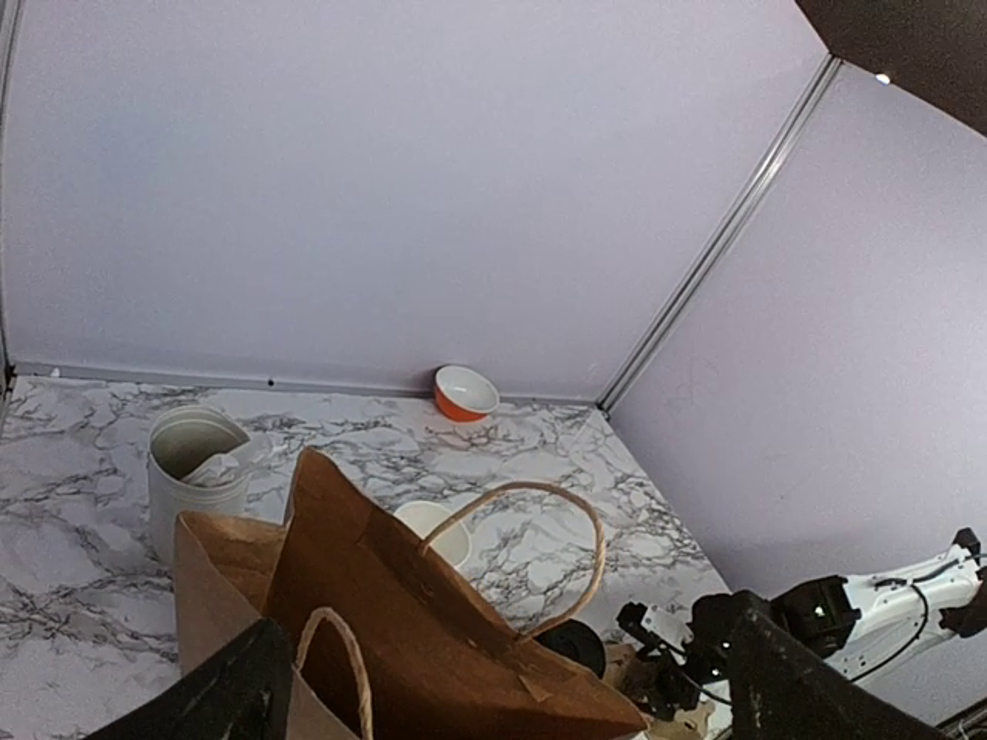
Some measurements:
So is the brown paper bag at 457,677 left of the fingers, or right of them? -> left
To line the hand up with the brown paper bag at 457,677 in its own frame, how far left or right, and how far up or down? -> 0.031 m to the left / 0.213 m down
